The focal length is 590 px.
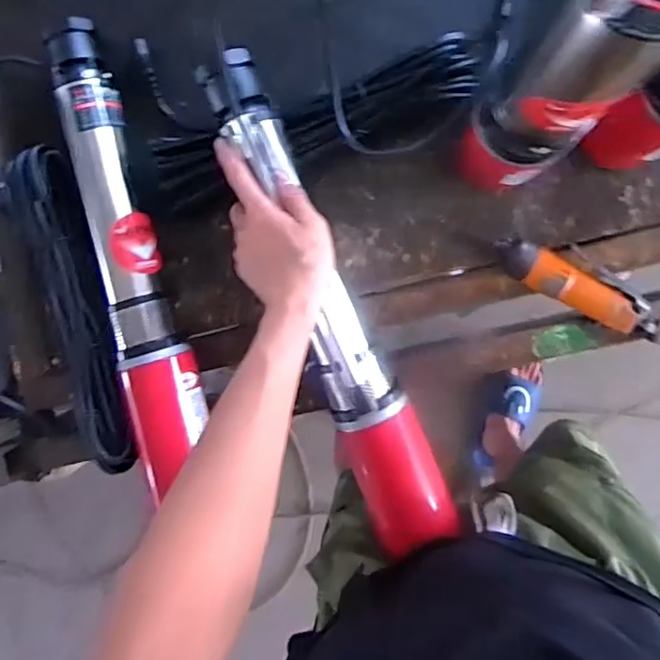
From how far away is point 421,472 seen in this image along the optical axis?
595 millimetres

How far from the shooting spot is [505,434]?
130.7cm

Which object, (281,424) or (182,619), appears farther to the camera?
(281,424)

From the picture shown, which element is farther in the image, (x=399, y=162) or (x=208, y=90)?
(x=399, y=162)

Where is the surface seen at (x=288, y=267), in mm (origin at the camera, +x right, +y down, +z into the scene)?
(-34, -55, 491)

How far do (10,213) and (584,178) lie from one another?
61.2 cm

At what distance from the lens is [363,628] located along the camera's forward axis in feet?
1.467

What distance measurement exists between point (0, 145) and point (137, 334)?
0.298m

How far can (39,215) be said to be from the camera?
0.602 metres

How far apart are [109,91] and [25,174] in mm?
123

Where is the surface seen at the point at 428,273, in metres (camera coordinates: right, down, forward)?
(0.103, -0.061, 0.610)

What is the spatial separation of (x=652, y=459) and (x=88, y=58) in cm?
158.7

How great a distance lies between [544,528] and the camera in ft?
1.862

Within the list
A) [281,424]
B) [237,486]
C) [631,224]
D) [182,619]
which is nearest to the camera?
[182,619]

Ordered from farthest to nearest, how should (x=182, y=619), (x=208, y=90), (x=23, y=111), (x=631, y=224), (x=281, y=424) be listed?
(x=23, y=111) > (x=631, y=224) > (x=208, y=90) > (x=281, y=424) > (x=182, y=619)

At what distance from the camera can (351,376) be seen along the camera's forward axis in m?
0.545

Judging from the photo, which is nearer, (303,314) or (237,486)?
(237,486)

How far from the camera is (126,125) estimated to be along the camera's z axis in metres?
0.602

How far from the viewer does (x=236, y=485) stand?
0.411 m

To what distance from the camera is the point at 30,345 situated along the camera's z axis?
0.670 meters

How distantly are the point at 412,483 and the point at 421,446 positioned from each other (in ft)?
0.115

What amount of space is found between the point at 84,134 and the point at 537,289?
475 millimetres

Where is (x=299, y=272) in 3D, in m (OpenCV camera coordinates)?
(-0.025, -0.050, 0.487)
